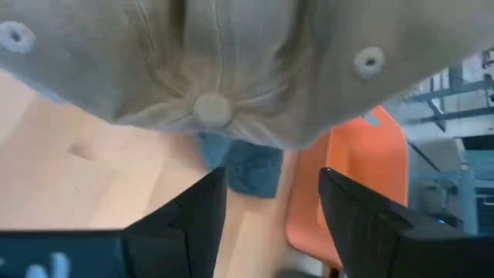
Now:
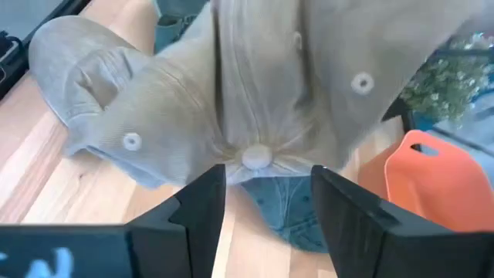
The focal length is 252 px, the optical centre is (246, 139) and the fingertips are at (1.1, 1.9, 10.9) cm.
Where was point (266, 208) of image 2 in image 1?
[208, 143]
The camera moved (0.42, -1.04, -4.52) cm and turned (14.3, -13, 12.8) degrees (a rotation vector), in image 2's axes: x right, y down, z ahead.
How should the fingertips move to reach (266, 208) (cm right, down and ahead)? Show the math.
Match in image 1: (208, 143)
Lens distortion: small
Corrected for the turn = (208, 143) rotated by (-14.3, 13, -12.8) degrees = (274, 209)
Disparity in x = 274 - 266 = 8 px, too small to triangulate
Depth ~ 32.8 cm
Right of the camera = (x - centre x) * depth / focal length = (266 - 246) * 32.8 / 252 = 2.6 cm
Down from the camera = (y - centre y) * depth / focal length = (208 - 139) * 32.8 / 252 = 9.0 cm
From the fingertips = (right, down, depth) - fingertips = (2.6, 9.0, 32.8) - (1.1, 1.9, 10.9) = (1.5, 7.1, 21.9) cm
Between the fingers? no
